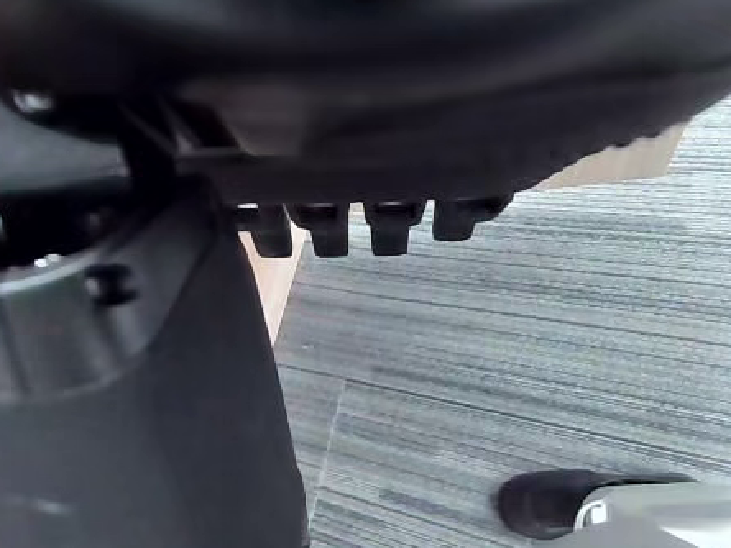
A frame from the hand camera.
dist the spot at pixel (250, 361) to the spot at pixel (327, 509) (millimeters)? Number only.
576
Guess how far the spot at pixel (327, 509) is from the lens. [millimeters] Number only.
578
Need depth of the spot at pixel (401, 287) from the camera. [millimeters] Number only.
642
